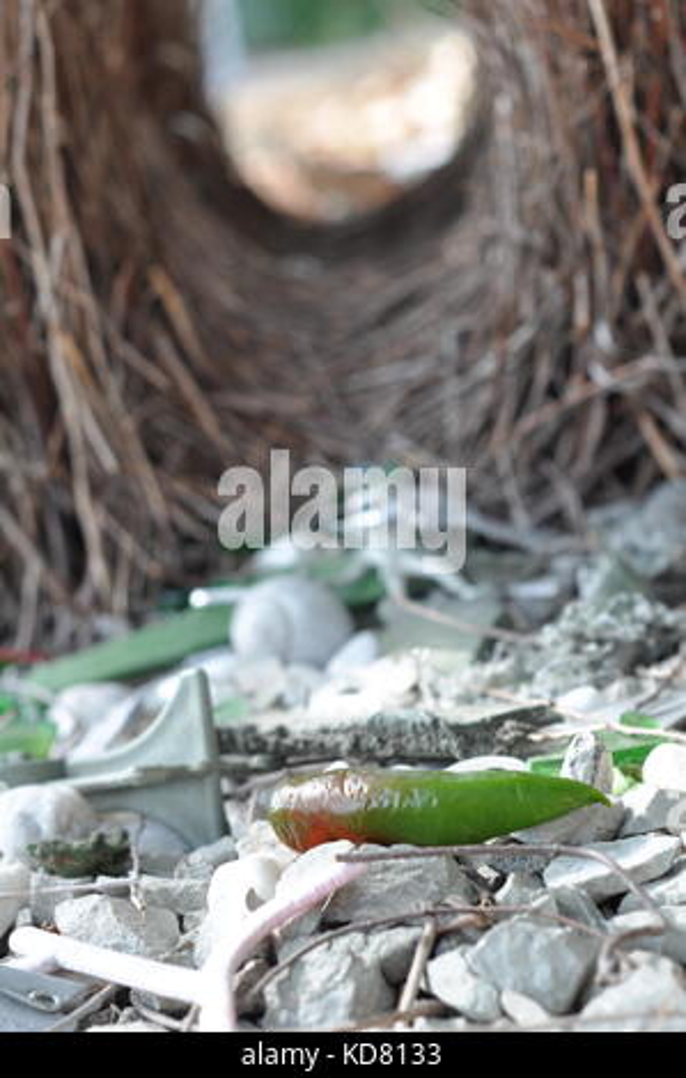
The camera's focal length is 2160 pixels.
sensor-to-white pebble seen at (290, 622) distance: 471 mm
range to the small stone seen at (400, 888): 334 mm
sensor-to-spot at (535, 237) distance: 519 mm
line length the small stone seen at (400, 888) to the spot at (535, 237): 227 mm
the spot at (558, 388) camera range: 542 mm
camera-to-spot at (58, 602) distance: 534 mm
